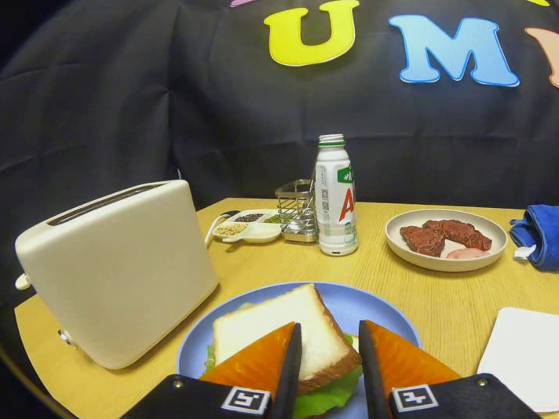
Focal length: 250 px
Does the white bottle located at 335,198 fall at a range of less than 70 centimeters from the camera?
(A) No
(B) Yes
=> B
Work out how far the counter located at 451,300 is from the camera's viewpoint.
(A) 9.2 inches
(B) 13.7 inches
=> A
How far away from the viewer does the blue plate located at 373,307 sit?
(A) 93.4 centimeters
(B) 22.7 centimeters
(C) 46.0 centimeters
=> B
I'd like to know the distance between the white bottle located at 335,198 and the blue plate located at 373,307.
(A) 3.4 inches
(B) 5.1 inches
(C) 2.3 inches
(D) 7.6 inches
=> D
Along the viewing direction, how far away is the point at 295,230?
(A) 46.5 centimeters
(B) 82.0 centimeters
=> A
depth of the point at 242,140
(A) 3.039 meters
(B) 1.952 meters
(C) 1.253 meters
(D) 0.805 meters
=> D
